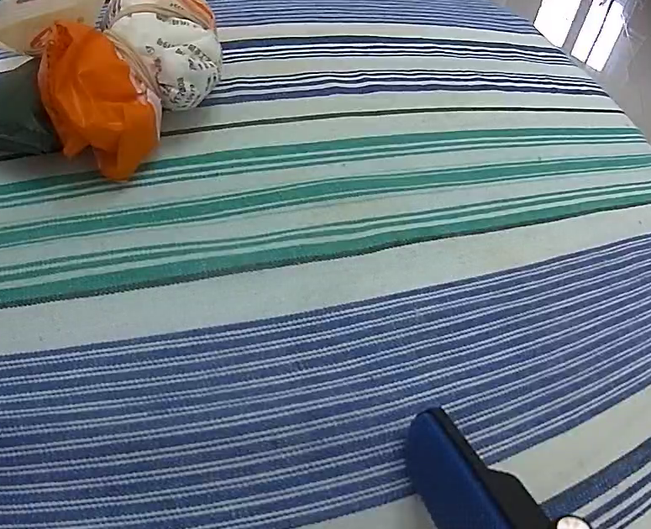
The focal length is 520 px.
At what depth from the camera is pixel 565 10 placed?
5.749ft

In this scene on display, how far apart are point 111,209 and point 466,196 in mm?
116

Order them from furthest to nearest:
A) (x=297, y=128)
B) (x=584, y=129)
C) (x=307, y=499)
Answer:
(x=584, y=129)
(x=297, y=128)
(x=307, y=499)

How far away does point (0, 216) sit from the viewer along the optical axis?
0.13 metres

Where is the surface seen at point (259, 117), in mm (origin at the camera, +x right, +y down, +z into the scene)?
(-22, -52, 178)

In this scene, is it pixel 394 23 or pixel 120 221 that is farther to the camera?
pixel 394 23

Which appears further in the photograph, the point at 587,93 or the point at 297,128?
the point at 587,93

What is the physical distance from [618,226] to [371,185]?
0.11m

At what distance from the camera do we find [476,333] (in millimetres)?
140

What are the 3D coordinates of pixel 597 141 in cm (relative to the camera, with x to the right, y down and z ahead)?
(13.6, -5.8, 22.3)

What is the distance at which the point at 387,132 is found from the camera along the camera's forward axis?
0.613 ft

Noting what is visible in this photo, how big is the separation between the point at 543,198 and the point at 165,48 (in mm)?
143

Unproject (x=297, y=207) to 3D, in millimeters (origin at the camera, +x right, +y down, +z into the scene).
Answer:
(-8, -17, 154)

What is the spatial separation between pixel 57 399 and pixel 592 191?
8.13 inches

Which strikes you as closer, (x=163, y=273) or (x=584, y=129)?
(x=163, y=273)

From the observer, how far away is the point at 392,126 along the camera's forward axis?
0.19 meters

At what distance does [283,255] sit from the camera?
0.14m

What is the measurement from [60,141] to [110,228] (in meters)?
0.03

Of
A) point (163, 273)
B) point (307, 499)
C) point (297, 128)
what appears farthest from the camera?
point (297, 128)

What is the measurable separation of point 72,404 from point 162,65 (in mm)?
104

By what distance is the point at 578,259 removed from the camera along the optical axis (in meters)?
0.17

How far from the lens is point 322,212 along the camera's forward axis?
155mm

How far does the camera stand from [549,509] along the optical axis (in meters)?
0.11
